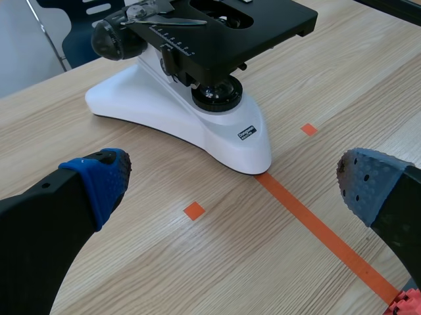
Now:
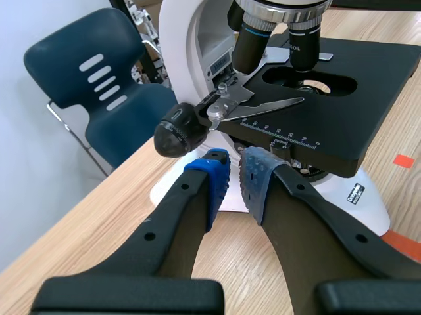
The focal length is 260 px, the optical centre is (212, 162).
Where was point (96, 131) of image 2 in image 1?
[74, 44]
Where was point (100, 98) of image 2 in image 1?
[88, 12]
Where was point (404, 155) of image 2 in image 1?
[311, 125]
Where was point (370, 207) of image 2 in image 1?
[253, 145]
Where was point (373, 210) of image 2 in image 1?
[255, 149]
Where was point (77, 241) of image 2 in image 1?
[11, 119]
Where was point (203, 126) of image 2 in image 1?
[139, 38]
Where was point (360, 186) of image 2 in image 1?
[254, 128]
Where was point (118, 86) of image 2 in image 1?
[108, 5]
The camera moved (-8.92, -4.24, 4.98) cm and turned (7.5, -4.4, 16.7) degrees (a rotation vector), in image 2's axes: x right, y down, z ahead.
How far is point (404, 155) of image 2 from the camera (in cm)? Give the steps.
In image 1: (311, 125)
Lens distortion: small
Corrected for the turn = (311, 125) rotated by (-7.5, 4.4, -16.7) degrees = (322, 128)
Disparity in x = 322 - 404 = -82 px
Pixels from centre = 322 - 212 = 110 px
Depth = (focal length * move right - pixels from centre * move ahead) / disparity = (260 * (-8.92) - 110 * 4.98) / (-82) = (-2319.2 - 547.8) / (-82) = -2867 / (-82) = 35.0 cm
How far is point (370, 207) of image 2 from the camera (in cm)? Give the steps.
In image 1: (253, 145)
Lens distortion: small
Corrected for the turn = (253, 145) rotated by (-7.5, 4.4, -16.7) degrees = (272, 164)
Disparity in x = 272 - 370 = -98 px
Pixels from centre = 272 - 212 = 60 px
Depth = (focal length * move right - pixels from centre * move ahead) / disparity = (260 * (-8.92) - 60 * 4.98) / (-98) = (-2319.2 - 298.8) / (-98) = -2618 / (-98) = 26.7 cm
